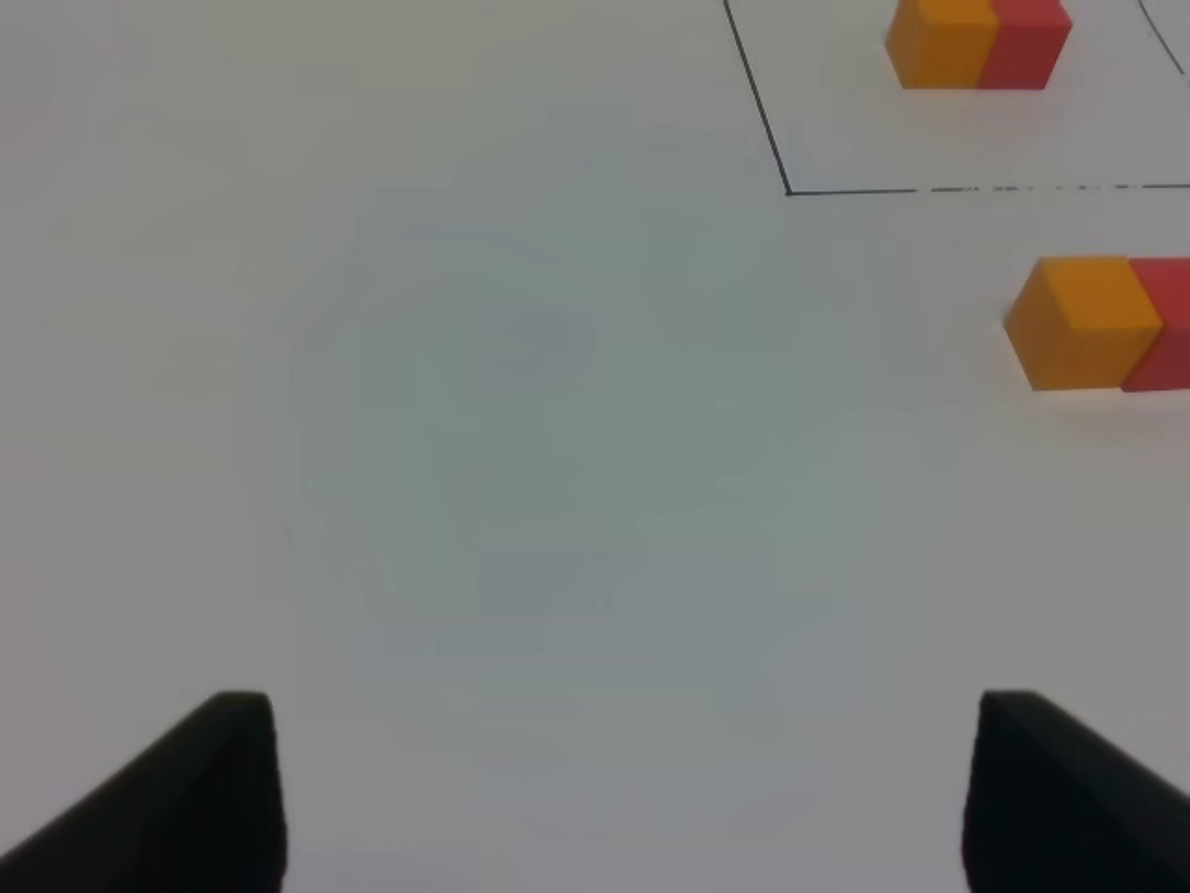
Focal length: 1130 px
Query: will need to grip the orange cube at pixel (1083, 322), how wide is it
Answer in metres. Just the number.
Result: 0.050
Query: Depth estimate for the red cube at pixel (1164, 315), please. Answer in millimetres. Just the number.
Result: 371
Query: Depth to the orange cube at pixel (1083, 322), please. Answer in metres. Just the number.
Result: 0.370
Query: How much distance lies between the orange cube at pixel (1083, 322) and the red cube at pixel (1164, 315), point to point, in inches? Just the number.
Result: 1.0
